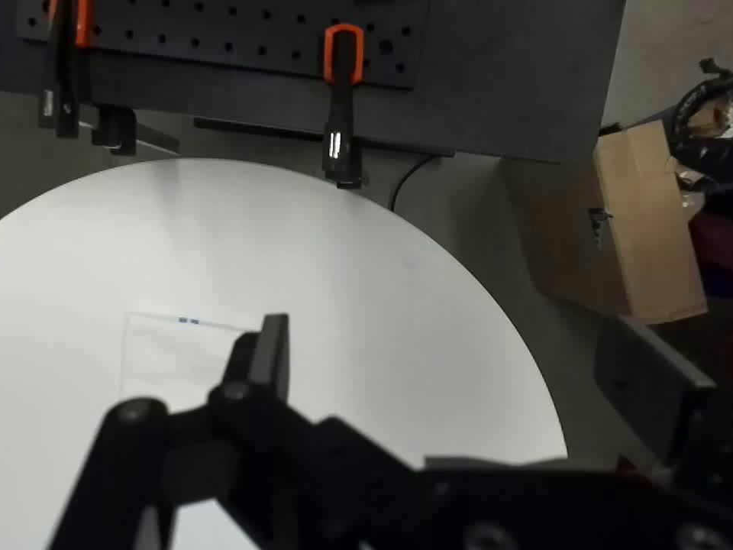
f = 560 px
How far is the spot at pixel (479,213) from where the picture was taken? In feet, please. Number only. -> 4.6
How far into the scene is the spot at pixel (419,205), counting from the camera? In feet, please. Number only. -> 4.6
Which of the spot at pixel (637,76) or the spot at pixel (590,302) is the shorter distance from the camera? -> spot at pixel (590,302)
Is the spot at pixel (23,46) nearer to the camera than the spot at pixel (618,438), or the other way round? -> spot at pixel (23,46)
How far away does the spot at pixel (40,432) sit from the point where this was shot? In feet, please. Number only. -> 2.3
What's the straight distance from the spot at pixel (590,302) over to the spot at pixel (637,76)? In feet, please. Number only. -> 2.0
